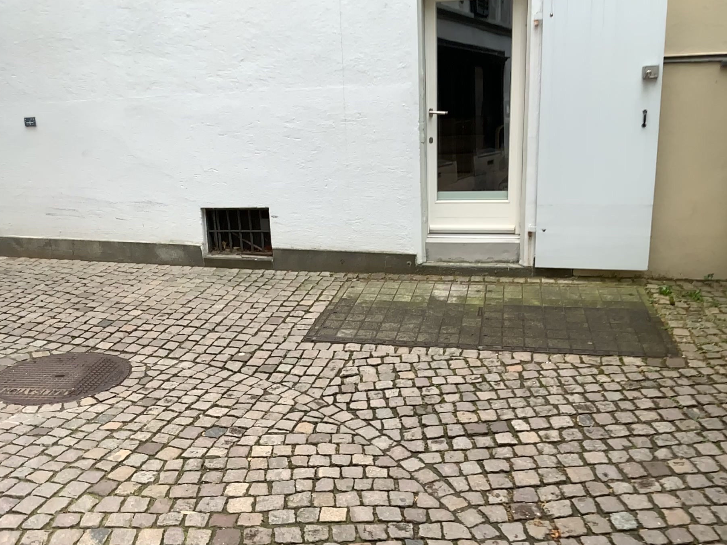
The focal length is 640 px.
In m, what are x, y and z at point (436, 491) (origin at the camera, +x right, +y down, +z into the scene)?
(0.29, 0.85, 2.50)

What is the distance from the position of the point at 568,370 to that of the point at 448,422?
83 cm

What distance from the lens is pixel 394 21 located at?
15.4 ft

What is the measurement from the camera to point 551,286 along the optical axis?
4.64 metres

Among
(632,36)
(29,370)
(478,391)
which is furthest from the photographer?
(632,36)

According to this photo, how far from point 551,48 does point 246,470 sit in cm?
345

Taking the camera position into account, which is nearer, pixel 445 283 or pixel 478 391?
pixel 478 391

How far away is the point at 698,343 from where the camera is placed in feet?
12.1

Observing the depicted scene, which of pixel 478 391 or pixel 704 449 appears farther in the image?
pixel 478 391

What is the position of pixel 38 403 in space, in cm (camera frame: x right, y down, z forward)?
(-165, 67, 325)

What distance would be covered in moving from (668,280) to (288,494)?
3483 millimetres

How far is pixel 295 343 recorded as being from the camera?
13.0 feet

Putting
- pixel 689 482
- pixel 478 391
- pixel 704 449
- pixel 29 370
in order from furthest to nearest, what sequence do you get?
1. pixel 29 370
2. pixel 478 391
3. pixel 704 449
4. pixel 689 482

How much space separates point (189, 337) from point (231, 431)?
1.31 metres

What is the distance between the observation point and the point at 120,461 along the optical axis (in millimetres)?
2696

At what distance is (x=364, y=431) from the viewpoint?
2.96m

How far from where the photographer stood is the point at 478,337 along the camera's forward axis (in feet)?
12.8

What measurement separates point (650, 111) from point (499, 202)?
3.96 ft

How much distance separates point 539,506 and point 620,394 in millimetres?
1012

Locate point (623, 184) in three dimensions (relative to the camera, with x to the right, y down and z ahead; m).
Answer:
(1.82, -0.62, 4.50)

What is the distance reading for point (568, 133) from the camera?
14.8ft

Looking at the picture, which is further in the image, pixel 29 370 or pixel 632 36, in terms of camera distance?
pixel 632 36

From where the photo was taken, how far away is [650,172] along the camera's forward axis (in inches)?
175
